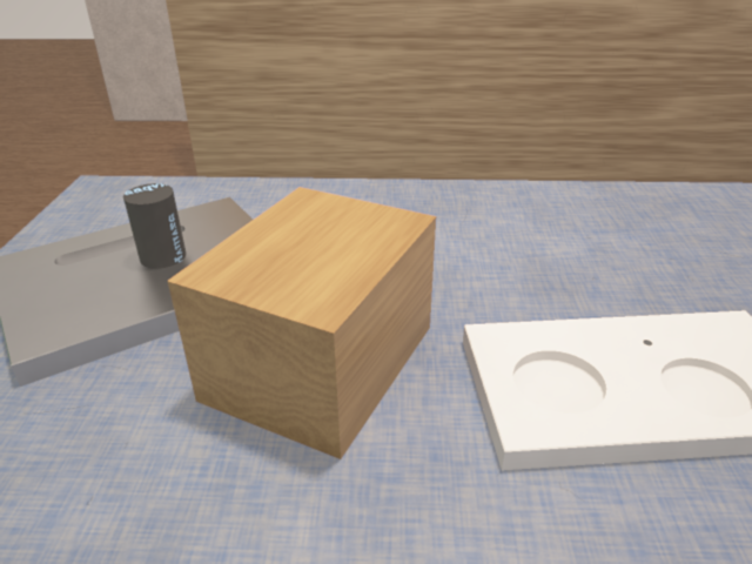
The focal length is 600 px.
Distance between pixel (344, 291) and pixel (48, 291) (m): 0.187 m
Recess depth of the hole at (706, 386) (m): 0.005 m
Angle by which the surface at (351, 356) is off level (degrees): 90°
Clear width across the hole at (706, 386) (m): 0.037 m
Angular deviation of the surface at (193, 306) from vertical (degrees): 0°
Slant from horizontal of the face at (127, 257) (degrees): 0°
